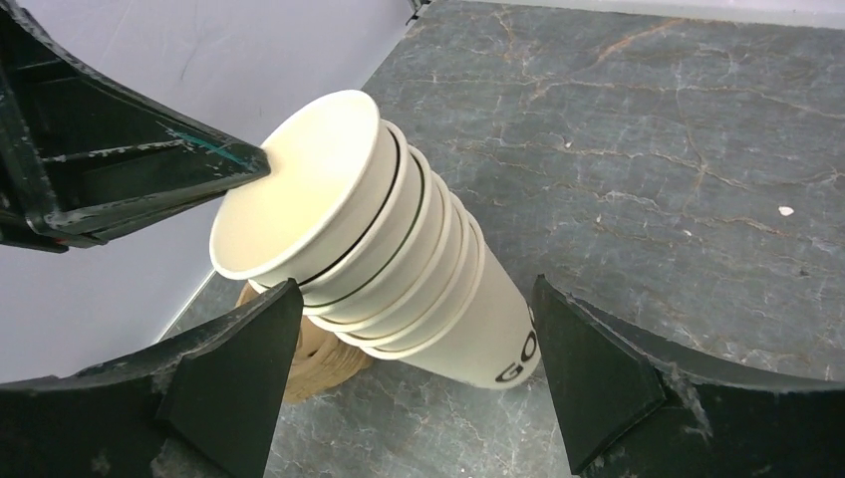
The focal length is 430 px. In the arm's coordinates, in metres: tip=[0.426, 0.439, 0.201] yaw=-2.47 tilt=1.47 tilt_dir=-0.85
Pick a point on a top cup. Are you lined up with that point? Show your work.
Top cup: at (294, 218)
Going straight down, the gripper lands at: (542, 397)
Offset right in the image ≈ -0.054 m
Offset up in the image ≈ 0.042 m
Image right, in the arm's axes = (cos(yaw), sin(yaw)) = (cos(-2.47), sin(-2.47)) = (-0.783, -0.622)
Image up, in the arm's axes = (-sin(yaw), cos(yaw)) = (0.622, -0.783)
Move = offset right * image right + offset up * image up = -0.054 * (-0.783, -0.622) + 0.042 * (0.622, -0.783) = (0.068, 0.001) m
Goal = tip + move = (0.426, 0.439) + (0.068, 0.001) = (0.494, 0.440) m
Length of the move = sqrt(0.068^2 + 0.001^2) = 0.068 m
Lined up (within 0.02 m)? 0.068 >= 0.02, so no
